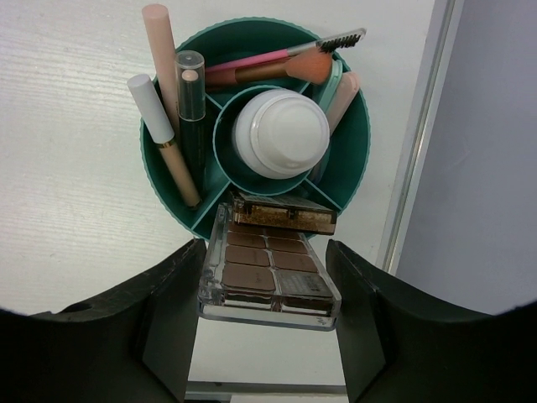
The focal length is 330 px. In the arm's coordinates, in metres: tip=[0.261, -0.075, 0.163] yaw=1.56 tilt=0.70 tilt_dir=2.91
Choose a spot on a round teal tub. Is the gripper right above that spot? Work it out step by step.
Round teal tub: at (357, 159)
Going straight down, the gripper lands at: (265, 246)
Gap right in the picture ≈ 0.079 m
Gap up in the picture ≈ 0.033 m
Picture right, in the arm's axes = (cos(yaw), sin(yaw)) = (cos(1.56), sin(1.56)) = (0.011, 1.000)
Picture up, in the arm's axes = (-sin(yaw), cos(yaw)) = (-1.000, 0.011)
Move = gap right × picture right + gap up × picture up = 0.079 × (0.011, 1.000) + 0.033 × (-1.000, 0.011) = (-0.032, 0.079) m
Target = tip + move = (0.261, -0.075) + (-0.032, 0.079) = (0.229, 0.004) m
Distance to move = √((-0.032)² + 0.079²) = 0.085 m
Lined up (within 0.02 m)? 0.085 ≥ 0.02, so no
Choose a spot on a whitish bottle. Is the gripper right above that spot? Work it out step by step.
Whitish bottle: at (279, 133)
Going straight down, the gripper lands at: (265, 246)
Gap right in the picture ≈ 0.004 m
Gap up in the picture ≈ 0.049 m
Picture right, in the arm's axes = (cos(yaw), sin(yaw)) = (cos(1.56), sin(1.56)) = (0.011, 1.000)
Picture up, in the arm's axes = (-sin(yaw), cos(yaw)) = (-1.000, 0.011)
Move = gap right × picture right + gap up × picture up = 0.004 × (0.011, 1.000) + 0.049 × (-1.000, 0.011) = (-0.049, 0.005) m
Target = tip + move = (0.261, -0.075) + (-0.049, 0.005) = (0.212, -0.070) m
Distance to move = √((-0.049)² + 0.005²) = 0.049 m
Lined up (within 0.02 m)? 0.049 ≥ 0.02, so no
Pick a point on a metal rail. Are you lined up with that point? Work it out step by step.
Metal rail: at (415, 167)
Going straight down, the gripper lands at: (265, 246)
Gap right in the picture ≈ 0.191 m
Gap up in the picture ≈ 0.018 m
Picture right, in the arm's axes = (cos(yaw), sin(yaw)) = (cos(1.56), sin(1.56)) = (0.011, 1.000)
Picture up, in the arm's axes = (-sin(yaw), cos(yaw)) = (-1.000, 0.011)
Move = gap right × picture right + gap up × picture up = 0.191 × (0.011, 1.000) + 0.018 × (-1.000, 0.011) = (-0.016, 0.191) m
Target = tip + move = (0.261, -0.075) + (-0.016, 0.191) = (0.245, 0.116) m
Distance to move = √((-0.016)² + 0.191²) = 0.192 m
Lined up (within 0.02 m)? 0.192 ≥ 0.02, so no
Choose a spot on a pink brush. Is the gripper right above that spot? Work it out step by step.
Pink brush: at (278, 63)
Going straight down, the gripper lands at: (265, 246)
Gap right in the picture ≈ 0.022 m
Gap up in the picture ≈ 0.096 m
Picture right, in the arm's axes = (cos(yaw), sin(yaw)) = (cos(1.56), sin(1.56)) = (0.011, 1.000)
Picture up, in the arm's axes = (-sin(yaw), cos(yaw)) = (-1.000, 0.011)
Move = gap right × picture right + gap up × picture up = 0.022 × (0.011, 1.000) + 0.096 × (-1.000, 0.011) = (-0.096, 0.023) m
Target = tip + move = (0.261, -0.075) + (-0.096, 0.023) = (0.165, -0.052) m
Distance to move = √((-0.096)² + 0.023²) = 0.099 m
Lined up (within 0.02 m)? 0.099 ≥ 0.02, so no
